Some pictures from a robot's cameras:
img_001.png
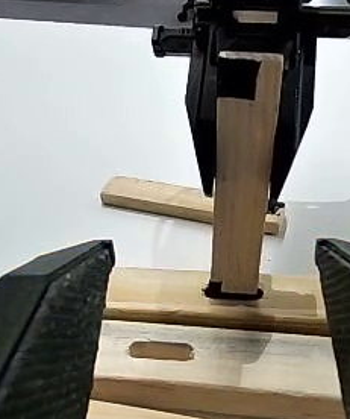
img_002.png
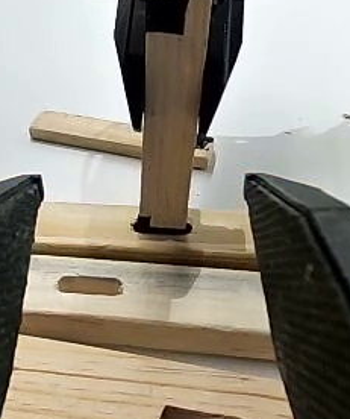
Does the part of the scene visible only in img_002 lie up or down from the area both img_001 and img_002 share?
down

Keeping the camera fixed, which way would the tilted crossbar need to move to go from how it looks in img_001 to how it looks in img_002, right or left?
left

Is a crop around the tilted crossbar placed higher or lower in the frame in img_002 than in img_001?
higher

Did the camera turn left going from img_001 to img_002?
no

